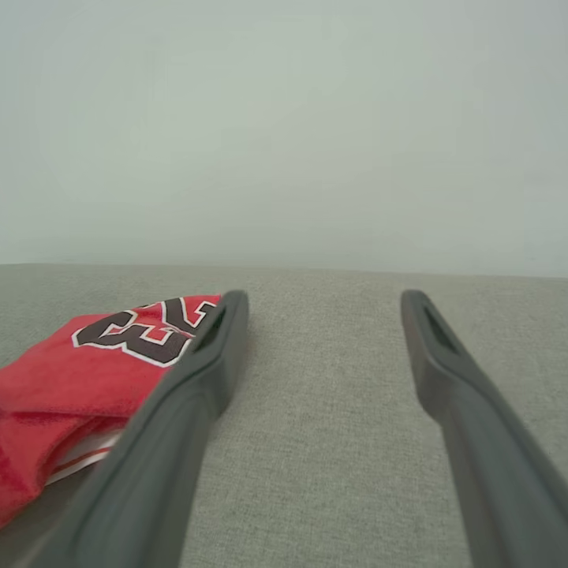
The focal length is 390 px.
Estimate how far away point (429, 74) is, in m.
0.494
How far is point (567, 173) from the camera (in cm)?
51.6
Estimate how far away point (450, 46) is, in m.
0.473
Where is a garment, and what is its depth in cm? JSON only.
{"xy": [32, 423], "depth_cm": 20.6}
